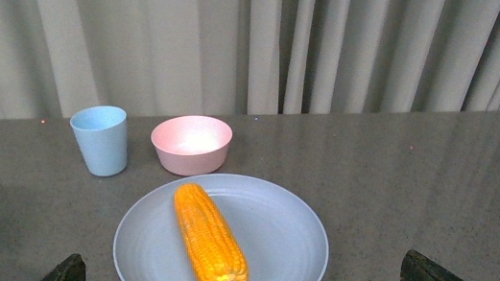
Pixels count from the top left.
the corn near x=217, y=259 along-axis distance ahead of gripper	7.5 in
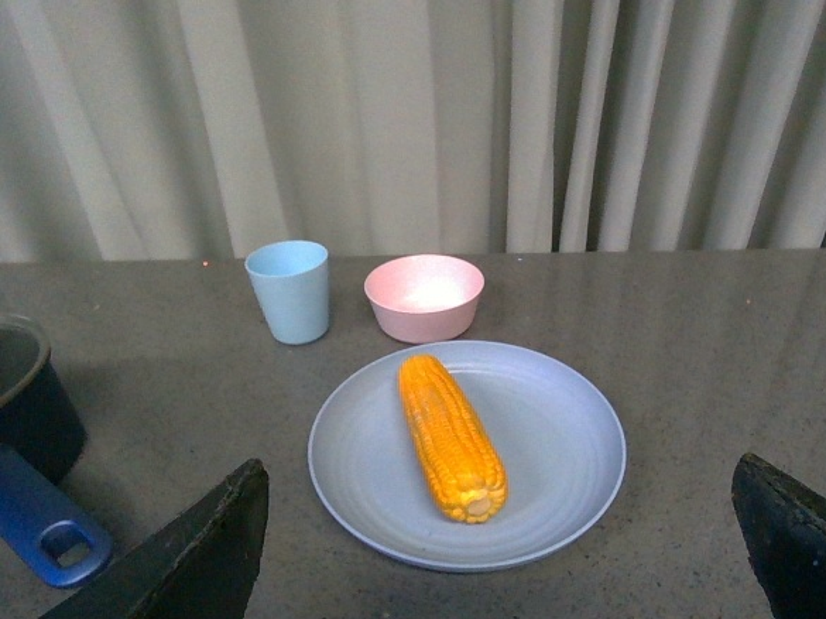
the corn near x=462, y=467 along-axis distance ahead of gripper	7.5 in
